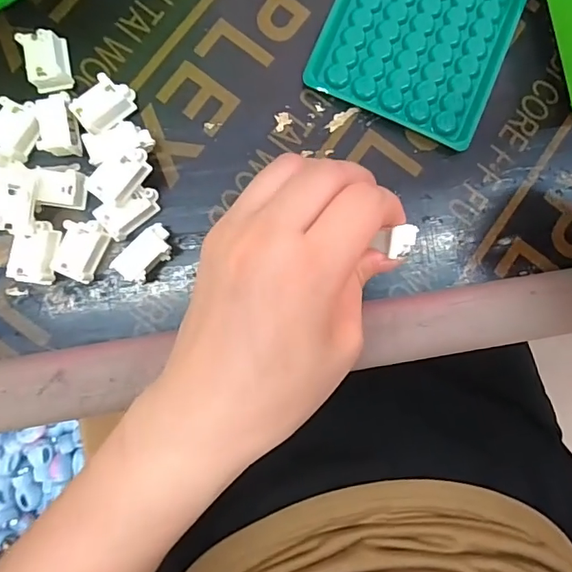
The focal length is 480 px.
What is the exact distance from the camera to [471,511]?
0.292m

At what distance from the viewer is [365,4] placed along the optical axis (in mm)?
244

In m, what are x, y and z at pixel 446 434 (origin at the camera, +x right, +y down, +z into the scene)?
(0.110, 0.101, 0.325)

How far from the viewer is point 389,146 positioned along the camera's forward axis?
0.246 meters

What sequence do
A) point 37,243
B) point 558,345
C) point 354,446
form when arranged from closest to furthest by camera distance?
point 37,243, point 354,446, point 558,345

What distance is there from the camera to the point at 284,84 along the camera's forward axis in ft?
0.812

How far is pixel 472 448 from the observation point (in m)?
0.321

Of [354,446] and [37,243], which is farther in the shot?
[354,446]

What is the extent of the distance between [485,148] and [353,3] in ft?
0.347

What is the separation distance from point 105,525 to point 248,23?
0.799ft

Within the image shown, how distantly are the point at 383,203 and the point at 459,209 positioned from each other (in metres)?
0.095

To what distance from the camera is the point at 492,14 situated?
0.794ft

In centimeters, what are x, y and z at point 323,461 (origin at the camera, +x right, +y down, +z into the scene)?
(2.5, 11.3, 31.9)

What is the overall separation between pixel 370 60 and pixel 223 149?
0.092m

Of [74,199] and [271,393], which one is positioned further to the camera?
[74,199]

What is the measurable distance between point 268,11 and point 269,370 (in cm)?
19.3

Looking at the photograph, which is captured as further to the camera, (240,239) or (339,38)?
(339,38)

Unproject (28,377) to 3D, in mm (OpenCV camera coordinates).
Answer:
(-117, 41, 236)

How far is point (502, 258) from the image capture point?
0.804 feet

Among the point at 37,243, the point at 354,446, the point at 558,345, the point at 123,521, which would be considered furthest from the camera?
the point at 558,345

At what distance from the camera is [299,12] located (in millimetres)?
247

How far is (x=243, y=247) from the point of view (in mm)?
163

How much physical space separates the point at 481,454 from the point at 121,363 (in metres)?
0.235
